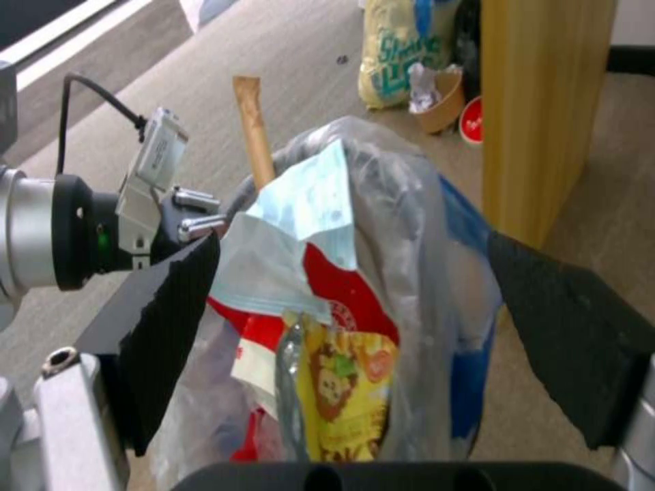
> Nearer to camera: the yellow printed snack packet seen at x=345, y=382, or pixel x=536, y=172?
The yellow printed snack packet seen at x=345, y=382.
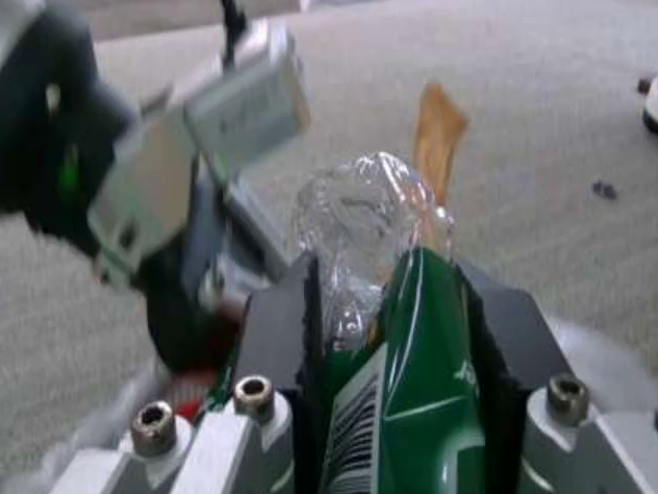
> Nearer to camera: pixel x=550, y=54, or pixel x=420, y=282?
Pixel x=420, y=282.
